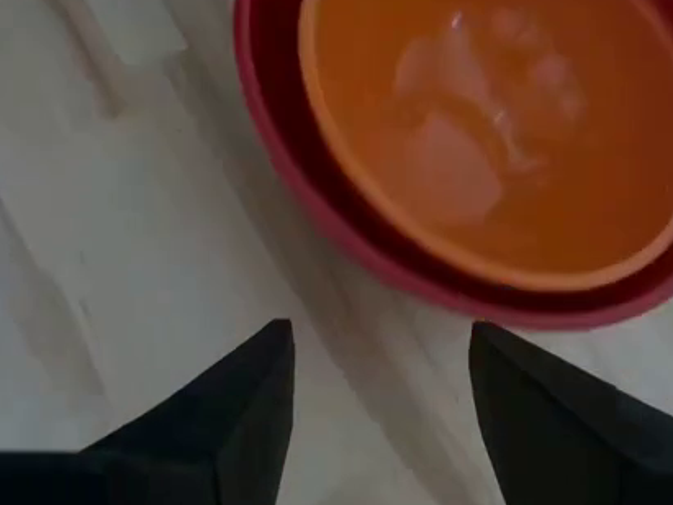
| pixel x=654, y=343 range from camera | 35 cm |
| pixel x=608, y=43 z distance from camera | 29 cm |
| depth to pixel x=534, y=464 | 8 cm |
